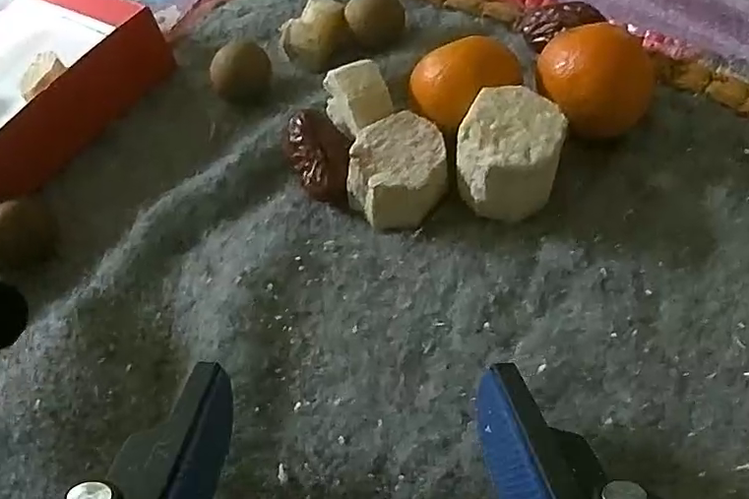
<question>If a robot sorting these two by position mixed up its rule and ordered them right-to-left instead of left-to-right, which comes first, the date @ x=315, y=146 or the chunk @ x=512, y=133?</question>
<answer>the chunk</answer>
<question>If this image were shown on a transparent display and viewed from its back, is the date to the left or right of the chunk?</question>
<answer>right</answer>
